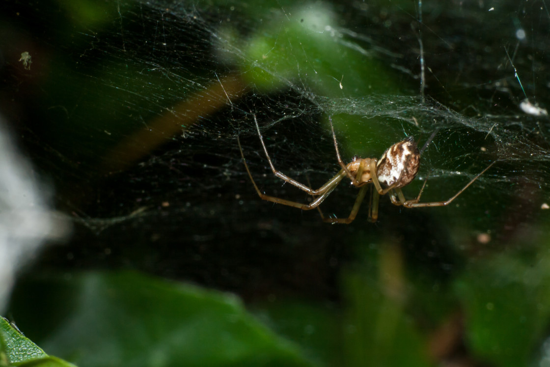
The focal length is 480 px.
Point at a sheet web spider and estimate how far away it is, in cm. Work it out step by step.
Location: (360, 179)
Edge pixels: (250, 179), (494, 161)
Apparent size = √((494 - 250)² + (179 - 161)²) = 245 px
Actual size ≈ 2.0 cm
Distance = focal length · actual size / apparent size = 480 · 2.0 / 245 = 3.9 cm
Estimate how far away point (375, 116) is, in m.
0.037
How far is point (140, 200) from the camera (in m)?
0.043
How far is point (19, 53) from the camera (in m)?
0.034
